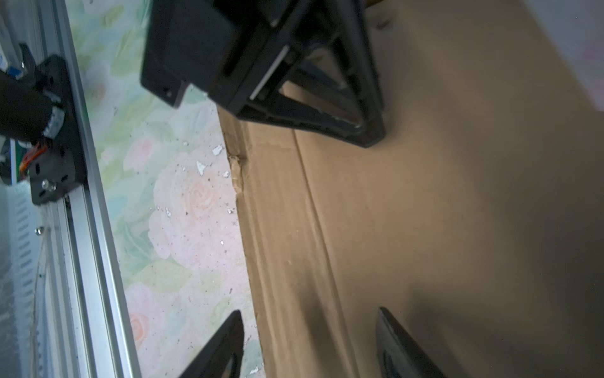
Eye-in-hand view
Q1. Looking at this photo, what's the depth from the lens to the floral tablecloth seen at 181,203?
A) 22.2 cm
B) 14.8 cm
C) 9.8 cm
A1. A

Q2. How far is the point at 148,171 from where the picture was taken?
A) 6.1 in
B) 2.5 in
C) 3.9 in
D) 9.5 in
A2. D

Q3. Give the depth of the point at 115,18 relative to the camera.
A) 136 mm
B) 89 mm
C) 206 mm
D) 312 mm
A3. D

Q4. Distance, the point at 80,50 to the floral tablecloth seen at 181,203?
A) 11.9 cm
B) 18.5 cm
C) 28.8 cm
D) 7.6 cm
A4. C

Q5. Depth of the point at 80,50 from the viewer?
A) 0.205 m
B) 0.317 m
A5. B

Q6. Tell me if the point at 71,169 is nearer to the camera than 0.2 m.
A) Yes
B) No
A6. B

